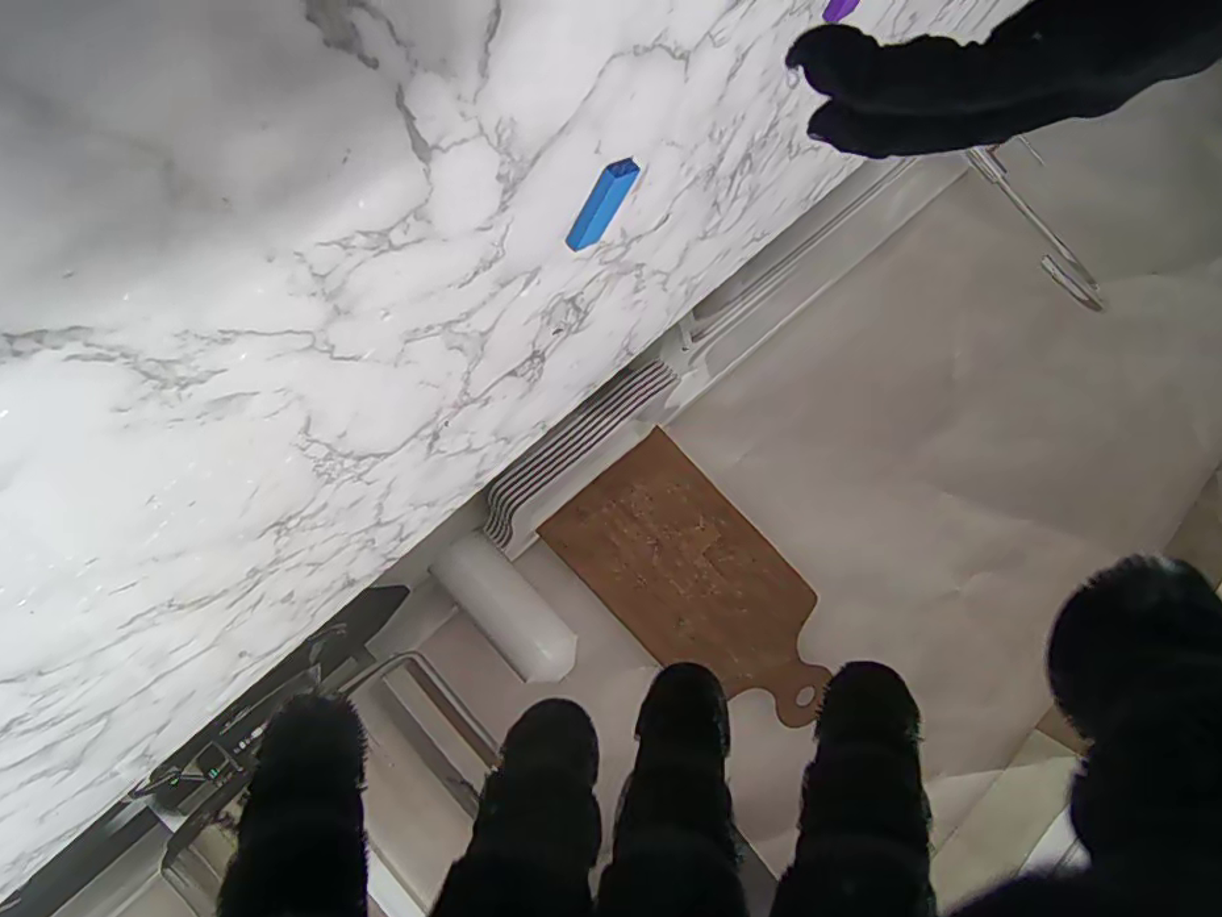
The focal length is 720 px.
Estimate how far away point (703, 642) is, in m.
0.697
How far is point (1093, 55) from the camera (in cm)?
19.7
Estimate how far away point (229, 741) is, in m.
0.626
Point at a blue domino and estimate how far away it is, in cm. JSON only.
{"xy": [617, 175], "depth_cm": 30.5}
